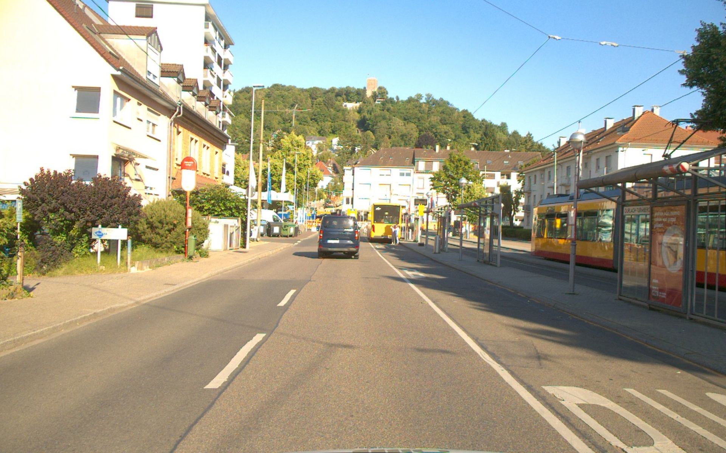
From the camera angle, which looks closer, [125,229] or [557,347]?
[557,347]

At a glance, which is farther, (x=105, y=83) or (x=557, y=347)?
(x=105, y=83)

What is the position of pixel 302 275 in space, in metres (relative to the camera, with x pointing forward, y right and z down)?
(18.81, -2.04, 1.55)

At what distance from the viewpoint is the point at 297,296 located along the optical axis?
13566mm

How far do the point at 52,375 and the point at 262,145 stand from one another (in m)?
40.4

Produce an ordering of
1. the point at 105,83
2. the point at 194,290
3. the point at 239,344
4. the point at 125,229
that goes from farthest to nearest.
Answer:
the point at 105,83 → the point at 125,229 → the point at 194,290 → the point at 239,344

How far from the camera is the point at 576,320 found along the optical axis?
35.8ft

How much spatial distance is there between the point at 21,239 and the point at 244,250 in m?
20.1

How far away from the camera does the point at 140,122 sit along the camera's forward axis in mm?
29569

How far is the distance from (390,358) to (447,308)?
4.67 m

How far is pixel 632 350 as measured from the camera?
819 centimetres

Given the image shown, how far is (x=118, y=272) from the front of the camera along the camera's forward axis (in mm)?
17629

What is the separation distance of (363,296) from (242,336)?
208 inches

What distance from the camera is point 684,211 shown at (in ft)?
35.4

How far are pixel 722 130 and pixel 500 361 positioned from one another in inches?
869

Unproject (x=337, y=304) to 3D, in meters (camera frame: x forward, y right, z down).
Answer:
(12.04, -0.62, 1.55)

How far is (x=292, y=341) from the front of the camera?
8234 mm

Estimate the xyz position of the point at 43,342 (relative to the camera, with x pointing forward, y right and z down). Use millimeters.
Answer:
(8232, -4391, 1535)

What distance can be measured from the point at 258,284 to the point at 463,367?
1019cm

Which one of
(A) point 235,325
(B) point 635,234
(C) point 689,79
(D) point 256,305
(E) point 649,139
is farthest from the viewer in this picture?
(E) point 649,139

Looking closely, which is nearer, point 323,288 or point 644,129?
point 323,288

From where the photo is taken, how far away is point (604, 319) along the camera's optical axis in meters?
10.6

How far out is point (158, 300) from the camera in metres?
12.7
